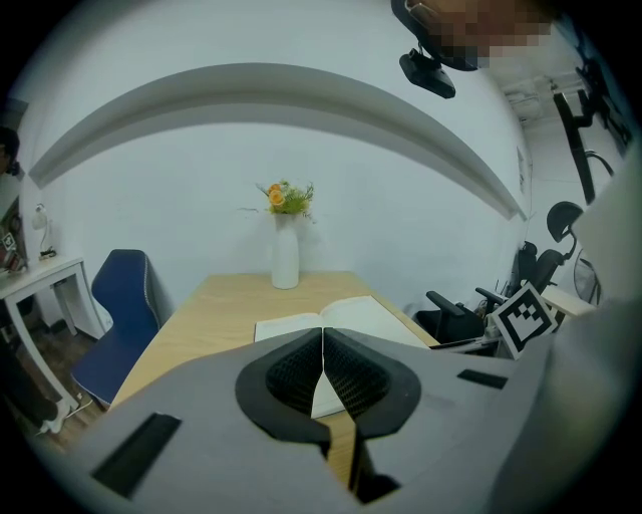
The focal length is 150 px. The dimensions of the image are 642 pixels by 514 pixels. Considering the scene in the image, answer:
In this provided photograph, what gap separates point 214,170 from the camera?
459 millimetres

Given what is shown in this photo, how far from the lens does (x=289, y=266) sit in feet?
1.536

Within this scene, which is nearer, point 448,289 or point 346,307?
point 346,307

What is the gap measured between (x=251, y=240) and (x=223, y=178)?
0.263 m

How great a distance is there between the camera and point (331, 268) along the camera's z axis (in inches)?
26.01

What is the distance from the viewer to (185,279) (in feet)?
1.711

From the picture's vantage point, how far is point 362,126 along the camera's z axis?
541mm

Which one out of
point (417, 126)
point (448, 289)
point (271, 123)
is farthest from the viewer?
point (448, 289)

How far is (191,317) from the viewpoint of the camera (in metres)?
0.284

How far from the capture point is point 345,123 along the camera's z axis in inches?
20.60

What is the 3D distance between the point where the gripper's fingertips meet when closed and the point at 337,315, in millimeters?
260

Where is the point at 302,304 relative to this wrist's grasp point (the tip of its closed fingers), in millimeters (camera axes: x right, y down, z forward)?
(-55, 85, 292)

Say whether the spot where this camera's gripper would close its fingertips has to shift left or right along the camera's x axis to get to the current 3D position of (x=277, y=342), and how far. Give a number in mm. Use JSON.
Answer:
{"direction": "left", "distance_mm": 33}

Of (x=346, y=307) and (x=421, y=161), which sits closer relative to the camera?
(x=346, y=307)

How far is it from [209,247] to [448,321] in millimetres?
1173

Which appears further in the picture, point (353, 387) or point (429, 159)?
point (429, 159)

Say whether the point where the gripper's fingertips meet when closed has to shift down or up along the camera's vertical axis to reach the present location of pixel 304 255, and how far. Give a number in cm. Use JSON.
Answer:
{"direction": "up", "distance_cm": 4.9}

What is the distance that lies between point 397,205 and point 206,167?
842mm

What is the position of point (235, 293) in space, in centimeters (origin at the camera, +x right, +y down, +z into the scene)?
(-25.7, 12.0, 41.9)

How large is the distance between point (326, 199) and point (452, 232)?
891 mm

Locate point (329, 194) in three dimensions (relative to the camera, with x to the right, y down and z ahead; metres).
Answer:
(0.040, -0.243, 0.584)

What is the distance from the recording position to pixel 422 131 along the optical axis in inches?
21.71

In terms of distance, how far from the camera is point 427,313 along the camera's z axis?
2.889 feet

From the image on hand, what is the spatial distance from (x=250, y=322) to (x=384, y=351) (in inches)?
12.77

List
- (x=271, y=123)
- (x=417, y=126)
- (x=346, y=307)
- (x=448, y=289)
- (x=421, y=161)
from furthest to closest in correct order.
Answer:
(x=448, y=289)
(x=421, y=161)
(x=417, y=126)
(x=271, y=123)
(x=346, y=307)

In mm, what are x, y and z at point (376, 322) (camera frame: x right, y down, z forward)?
(136, 163, 330)

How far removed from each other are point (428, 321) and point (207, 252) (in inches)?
50.37
